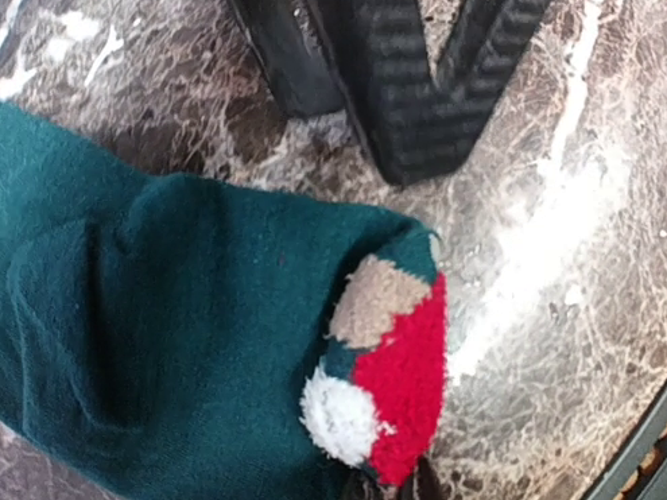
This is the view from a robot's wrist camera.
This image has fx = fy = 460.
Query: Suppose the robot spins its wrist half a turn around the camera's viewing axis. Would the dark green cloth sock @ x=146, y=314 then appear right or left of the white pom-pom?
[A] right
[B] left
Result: A
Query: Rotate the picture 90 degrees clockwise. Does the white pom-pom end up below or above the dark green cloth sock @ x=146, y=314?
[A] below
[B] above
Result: A
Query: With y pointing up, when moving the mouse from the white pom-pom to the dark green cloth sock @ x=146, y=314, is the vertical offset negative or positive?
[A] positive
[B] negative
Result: A
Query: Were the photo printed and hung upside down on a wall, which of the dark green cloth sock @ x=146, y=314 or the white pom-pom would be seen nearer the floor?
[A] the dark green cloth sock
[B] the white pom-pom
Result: A
